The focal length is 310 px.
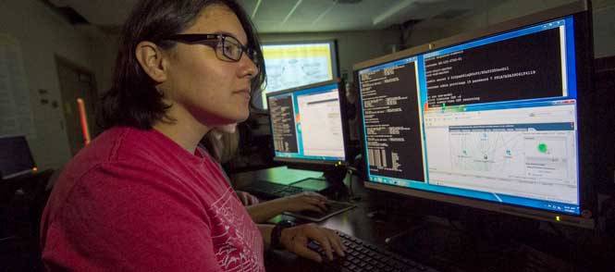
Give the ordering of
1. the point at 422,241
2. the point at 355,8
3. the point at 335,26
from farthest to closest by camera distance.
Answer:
the point at 335,26, the point at 355,8, the point at 422,241

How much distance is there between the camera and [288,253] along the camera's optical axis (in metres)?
0.79

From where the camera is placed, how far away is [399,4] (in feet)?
15.3

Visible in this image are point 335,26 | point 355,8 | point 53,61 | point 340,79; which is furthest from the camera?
point 335,26

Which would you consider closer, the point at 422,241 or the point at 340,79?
the point at 422,241

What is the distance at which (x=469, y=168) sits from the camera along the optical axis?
2.18 ft

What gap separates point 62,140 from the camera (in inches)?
145

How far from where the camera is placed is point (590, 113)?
0.49m

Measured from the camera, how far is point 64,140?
12.3 ft

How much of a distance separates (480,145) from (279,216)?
27.7 inches

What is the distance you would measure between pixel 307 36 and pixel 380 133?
17.4 feet

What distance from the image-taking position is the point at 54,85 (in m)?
3.57

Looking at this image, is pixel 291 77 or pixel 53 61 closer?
pixel 53 61

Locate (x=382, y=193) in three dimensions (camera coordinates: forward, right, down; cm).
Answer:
(108, 26, 20)

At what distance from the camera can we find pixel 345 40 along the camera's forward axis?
6.10 m

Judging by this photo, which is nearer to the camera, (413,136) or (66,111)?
(413,136)

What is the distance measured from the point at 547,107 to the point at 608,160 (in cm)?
28

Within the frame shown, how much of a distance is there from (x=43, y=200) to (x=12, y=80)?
264cm

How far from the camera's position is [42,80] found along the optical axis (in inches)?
130

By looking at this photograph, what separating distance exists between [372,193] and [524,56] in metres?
0.74

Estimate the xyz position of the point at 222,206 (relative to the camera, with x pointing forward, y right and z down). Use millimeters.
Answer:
(596, -166, 138)

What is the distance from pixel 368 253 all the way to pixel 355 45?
594 centimetres

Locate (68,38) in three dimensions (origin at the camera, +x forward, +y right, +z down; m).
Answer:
(4.08, -3.19, -1.30)
